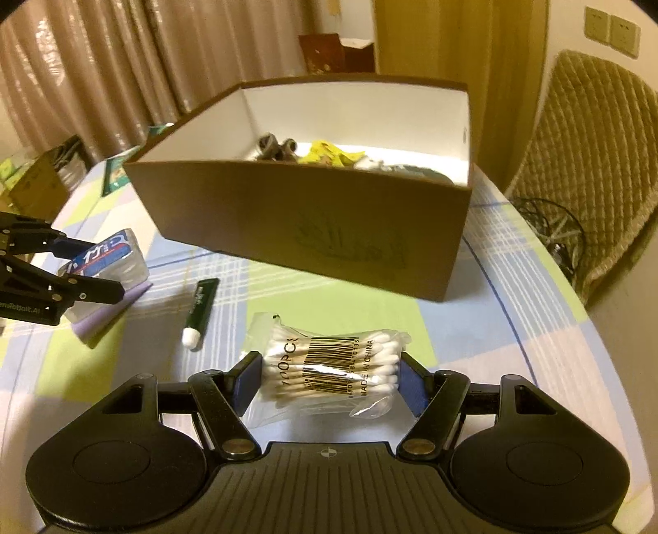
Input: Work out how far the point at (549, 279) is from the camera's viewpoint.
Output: 247 mm
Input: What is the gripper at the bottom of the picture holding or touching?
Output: A clear bag of cotton swabs
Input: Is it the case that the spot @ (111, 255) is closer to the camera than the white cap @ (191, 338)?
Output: yes
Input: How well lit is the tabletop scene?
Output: Brightly lit
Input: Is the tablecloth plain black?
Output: No, it has a pastel plaid pattern.
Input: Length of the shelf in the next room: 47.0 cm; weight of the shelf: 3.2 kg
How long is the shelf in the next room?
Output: The shelf in the next room is 47.0 cm long.
